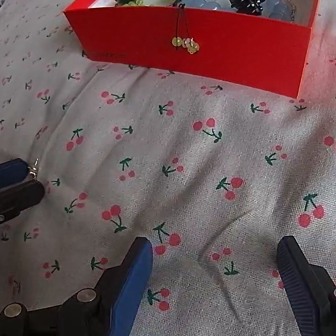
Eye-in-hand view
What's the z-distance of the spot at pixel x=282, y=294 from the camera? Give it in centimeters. 9.9 cm from the camera.
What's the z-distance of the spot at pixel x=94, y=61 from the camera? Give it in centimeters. 21.9 cm from the camera.
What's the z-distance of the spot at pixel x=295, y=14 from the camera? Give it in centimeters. 13.8 cm from the camera.
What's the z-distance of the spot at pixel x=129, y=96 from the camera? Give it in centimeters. 18.8 cm from the camera.
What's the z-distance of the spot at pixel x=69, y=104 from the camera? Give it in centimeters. 19.9 cm from the camera.
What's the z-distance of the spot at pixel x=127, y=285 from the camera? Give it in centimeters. 8.8 cm from the camera.
